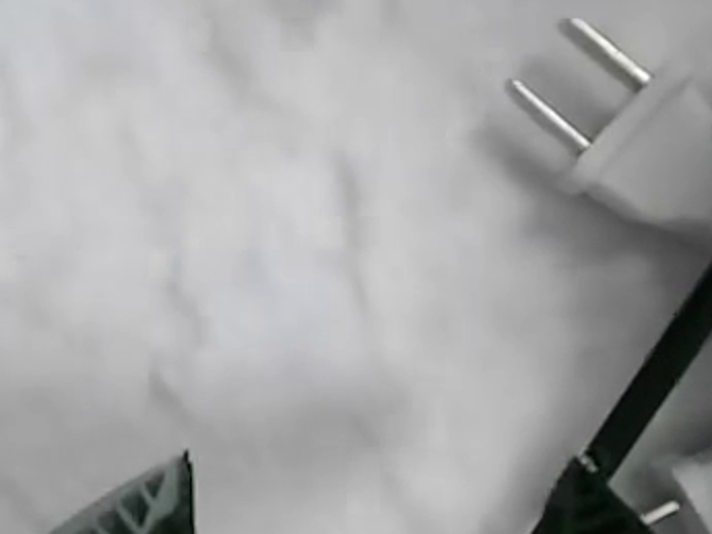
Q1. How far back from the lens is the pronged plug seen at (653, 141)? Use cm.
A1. about 13.4 cm

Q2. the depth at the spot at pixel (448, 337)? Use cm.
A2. about 13.8 cm

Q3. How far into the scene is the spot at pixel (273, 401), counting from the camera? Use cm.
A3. about 13.9 cm

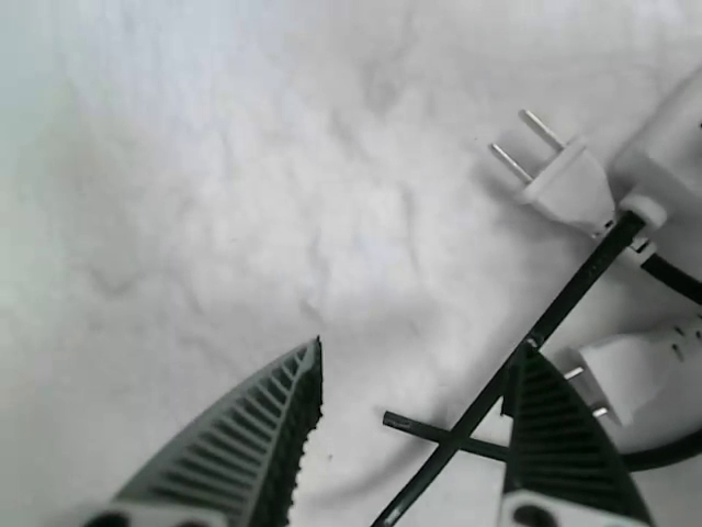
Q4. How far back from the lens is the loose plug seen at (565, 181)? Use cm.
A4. about 12.8 cm

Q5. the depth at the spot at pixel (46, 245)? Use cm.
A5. about 15.5 cm

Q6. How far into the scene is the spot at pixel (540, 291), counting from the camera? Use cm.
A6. about 13.3 cm

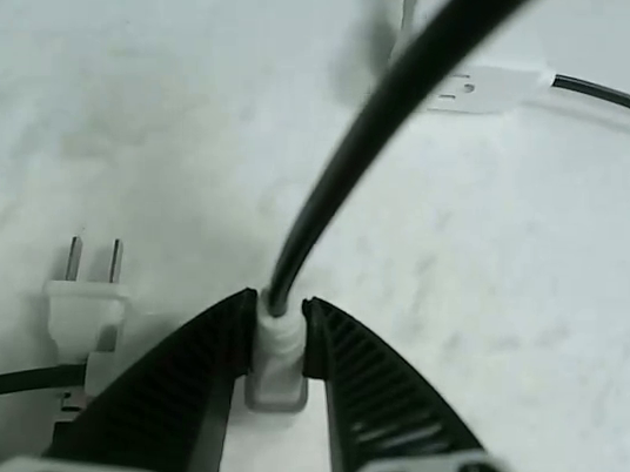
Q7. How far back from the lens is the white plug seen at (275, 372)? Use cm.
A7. about 12.7 cm

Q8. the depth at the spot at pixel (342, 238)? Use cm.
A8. about 18.2 cm

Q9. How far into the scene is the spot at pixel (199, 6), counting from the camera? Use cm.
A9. about 21.6 cm

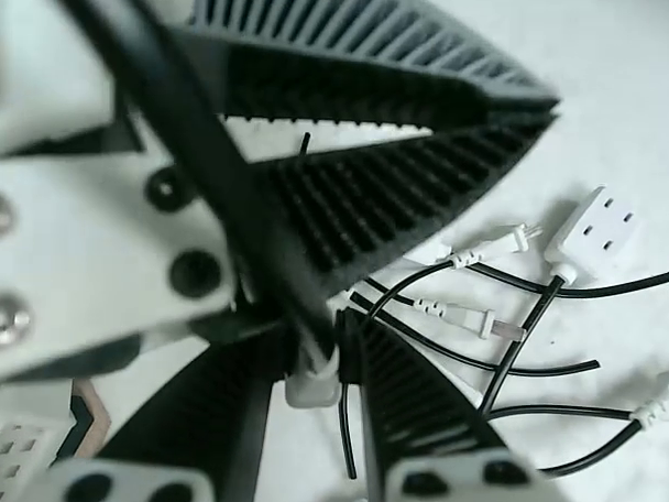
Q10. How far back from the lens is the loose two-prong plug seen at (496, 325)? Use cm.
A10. about 24.7 cm

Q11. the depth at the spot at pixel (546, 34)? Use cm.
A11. about 34.1 cm

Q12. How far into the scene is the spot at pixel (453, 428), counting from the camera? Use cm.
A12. about 8.7 cm

